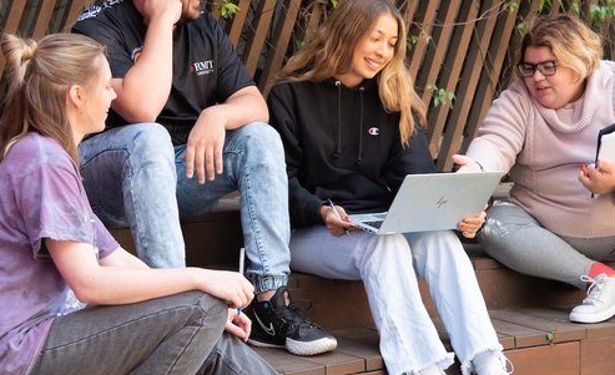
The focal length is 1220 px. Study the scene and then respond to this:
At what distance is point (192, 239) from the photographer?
4.31 metres

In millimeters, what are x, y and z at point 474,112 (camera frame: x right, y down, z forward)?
(821, -368, 5970)

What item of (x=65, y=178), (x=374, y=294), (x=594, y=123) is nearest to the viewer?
(x=65, y=178)

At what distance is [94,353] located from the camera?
9.99 feet

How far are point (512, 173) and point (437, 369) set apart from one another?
1.37 m

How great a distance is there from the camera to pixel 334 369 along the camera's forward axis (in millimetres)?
3736

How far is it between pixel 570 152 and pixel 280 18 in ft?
4.70

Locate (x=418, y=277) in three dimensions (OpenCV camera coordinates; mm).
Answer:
(393, 318, 4311)

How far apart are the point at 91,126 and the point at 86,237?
13.6 inches

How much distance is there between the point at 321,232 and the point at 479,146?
86 centimetres

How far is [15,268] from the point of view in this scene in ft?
10.0

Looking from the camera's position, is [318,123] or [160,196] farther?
[318,123]

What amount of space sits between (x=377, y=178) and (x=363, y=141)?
14 cm

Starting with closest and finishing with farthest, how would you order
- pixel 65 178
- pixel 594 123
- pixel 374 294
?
1. pixel 65 178
2. pixel 374 294
3. pixel 594 123

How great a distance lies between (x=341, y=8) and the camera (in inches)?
170

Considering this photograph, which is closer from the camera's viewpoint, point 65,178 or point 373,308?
point 65,178

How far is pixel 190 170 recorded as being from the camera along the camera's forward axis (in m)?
3.82

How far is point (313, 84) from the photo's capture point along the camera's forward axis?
433 cm

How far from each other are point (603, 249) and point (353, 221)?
1.21 meters

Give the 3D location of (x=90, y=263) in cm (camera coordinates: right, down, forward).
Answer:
(-53, 19, 300)

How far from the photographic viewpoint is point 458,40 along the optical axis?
5798mm

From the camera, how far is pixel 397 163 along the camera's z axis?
14.1 feet

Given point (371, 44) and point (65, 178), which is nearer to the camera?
point (65, 178)
